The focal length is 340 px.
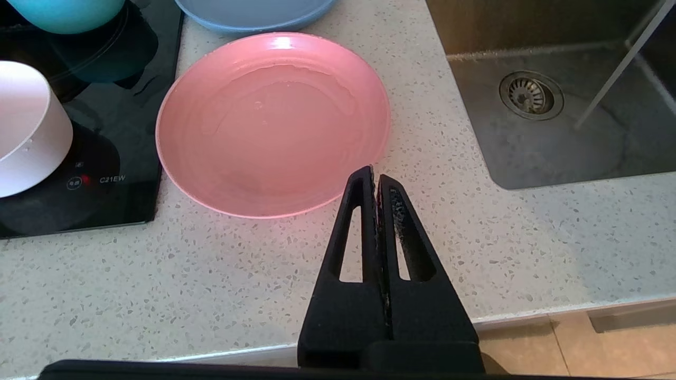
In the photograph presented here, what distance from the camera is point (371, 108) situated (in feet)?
1.037

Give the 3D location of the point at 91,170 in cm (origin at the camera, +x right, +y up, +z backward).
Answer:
(-22.4, 2.2, -30.7)

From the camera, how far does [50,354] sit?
0.244m

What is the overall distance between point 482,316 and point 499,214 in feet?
0.283

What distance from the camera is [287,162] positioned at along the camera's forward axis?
31.1 centimetres

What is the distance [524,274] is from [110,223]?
336 mm

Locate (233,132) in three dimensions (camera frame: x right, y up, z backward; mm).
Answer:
(-101, 60, -328)

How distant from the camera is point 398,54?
372 millimetres

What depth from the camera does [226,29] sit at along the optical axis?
1.200 feet

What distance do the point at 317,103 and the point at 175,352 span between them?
247 mm

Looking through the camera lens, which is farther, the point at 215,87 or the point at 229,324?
the point at 215,87

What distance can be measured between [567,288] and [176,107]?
36.5 centimetres

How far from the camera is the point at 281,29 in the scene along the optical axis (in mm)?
368

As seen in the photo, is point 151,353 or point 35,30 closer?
point 151,353

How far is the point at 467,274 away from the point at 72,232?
325 mm

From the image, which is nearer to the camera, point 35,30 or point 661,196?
point 661,196

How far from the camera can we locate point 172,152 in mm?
292

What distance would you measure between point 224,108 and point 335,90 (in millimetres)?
112

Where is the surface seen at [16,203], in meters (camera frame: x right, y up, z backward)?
(-0.277, -0.007, -0.291)

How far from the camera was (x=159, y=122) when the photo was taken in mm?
296

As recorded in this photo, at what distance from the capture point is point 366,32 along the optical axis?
390 millimetres
